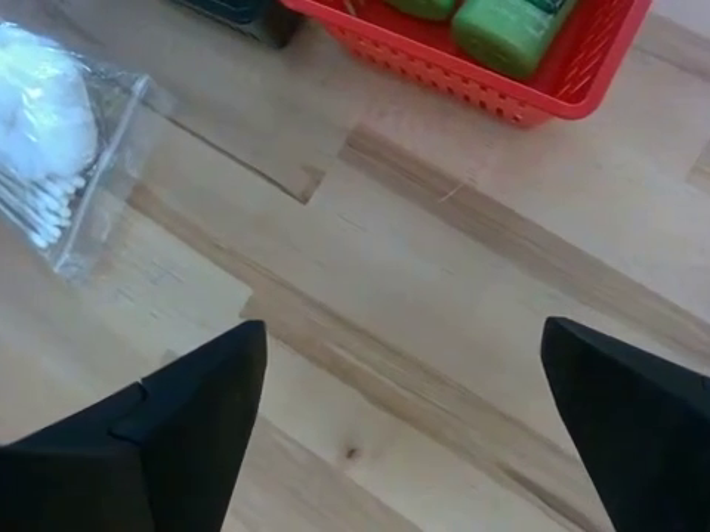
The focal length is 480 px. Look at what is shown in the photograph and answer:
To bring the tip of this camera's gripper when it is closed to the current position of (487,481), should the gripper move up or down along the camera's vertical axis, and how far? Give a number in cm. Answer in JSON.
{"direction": "down", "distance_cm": 6.9}

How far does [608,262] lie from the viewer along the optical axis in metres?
0.191

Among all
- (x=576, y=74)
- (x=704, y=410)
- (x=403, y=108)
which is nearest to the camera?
(x=704, y=410)

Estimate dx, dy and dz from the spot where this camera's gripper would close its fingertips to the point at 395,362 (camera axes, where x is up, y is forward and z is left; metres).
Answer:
(-0.022, 0.094, -0.003)

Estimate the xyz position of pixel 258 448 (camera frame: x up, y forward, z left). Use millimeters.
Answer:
(-79, 210, 42)

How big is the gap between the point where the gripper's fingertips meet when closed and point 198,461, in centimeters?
5.2

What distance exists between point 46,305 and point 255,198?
0.374 feet

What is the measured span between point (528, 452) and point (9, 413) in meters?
0.237

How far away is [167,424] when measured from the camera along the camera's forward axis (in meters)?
0.064

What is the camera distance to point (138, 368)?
8.77 inches

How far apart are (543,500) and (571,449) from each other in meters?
0.023

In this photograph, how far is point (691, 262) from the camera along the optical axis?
0.609 feet

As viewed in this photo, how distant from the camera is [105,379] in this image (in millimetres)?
225

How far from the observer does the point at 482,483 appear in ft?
0.635

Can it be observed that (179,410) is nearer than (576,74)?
Yes

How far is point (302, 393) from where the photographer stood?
0.209 m

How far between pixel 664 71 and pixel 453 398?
159mm

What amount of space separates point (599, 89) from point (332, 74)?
0.117m

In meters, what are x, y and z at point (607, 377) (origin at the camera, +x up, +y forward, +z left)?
(-0.019, 0.082, -0.044)

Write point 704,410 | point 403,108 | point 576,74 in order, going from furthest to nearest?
1. point 403,108
2. point 576,74
3. point 704,410

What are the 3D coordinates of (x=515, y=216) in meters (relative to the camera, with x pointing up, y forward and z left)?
(0.021, 0.199, -0.067)

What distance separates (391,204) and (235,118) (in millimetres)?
83

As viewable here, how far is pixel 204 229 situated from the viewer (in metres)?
0.222

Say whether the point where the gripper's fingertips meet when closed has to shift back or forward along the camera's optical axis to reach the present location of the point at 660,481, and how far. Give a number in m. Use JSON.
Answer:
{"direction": "back", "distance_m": 0.038}

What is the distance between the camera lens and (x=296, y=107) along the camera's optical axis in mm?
218

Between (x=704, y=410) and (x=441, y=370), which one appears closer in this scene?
(x=704, y=410)
